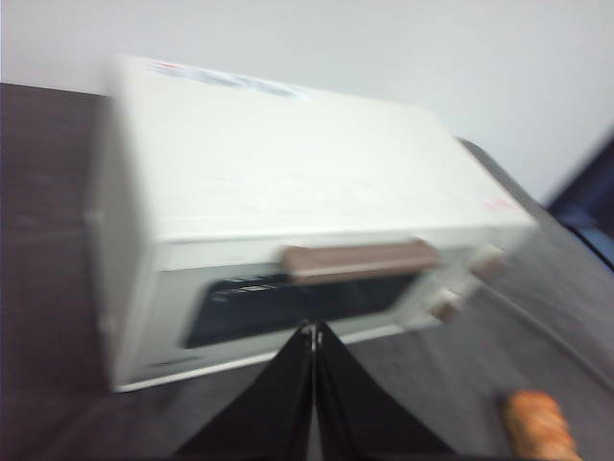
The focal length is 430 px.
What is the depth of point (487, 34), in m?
0.856
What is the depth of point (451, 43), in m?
0.843
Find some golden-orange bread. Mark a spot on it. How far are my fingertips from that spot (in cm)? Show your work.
Where the fingertips would meet: at (317, 335), depth: about 12.3 cm
Golden-orange bread: at (539, 424), depth: about 47.2 cm
Ahead = object depth - fingertip depth = 47.2 - 12.3 = 34.9 cm
Right of the fingertips: about 24.2 cm
Down from the fingertips: about 18.0 cm
Straight-line distance = sqrt(ahead^2 + right^2 + down^2) = sqrt(34.9^2 + 24.2^2 + 18.0^2) = 46.1 cm
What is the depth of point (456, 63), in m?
0.888
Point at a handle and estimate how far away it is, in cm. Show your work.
Location: (361, 261)
Edge pixels: (358, 245), (361, 278)
Size in pixels = sqrt((361 - 358)^2 + (278 - 245)^2) = 33 px
Actual size: about 2.4 cm
Distance from the camera = focal length * actual size / size in pixels = 430 * 2.4 / 33 = 31.3 cm
